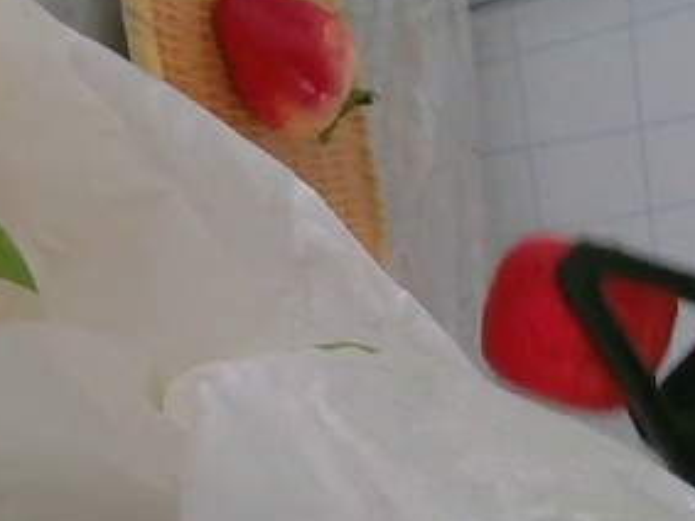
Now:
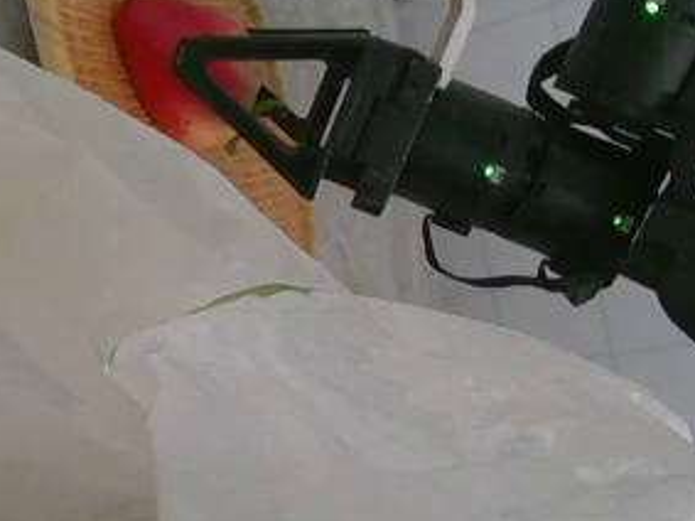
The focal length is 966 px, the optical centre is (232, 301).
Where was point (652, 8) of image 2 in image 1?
moved
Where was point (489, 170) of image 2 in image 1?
moved
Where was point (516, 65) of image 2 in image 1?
[590, 82]
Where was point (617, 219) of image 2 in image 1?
moved
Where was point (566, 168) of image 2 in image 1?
moved
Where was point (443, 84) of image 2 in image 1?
moved
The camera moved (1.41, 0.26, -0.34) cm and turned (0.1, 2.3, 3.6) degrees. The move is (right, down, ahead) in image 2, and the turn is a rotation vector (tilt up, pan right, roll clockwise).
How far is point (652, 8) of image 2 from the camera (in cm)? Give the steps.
In image 1: it moved, so can't triangulate
Estimated depth: about 37.3 cm
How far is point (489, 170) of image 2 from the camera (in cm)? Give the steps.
In image 1: it moved, so can't triangulate
Estimated depth: about 39.6 cm
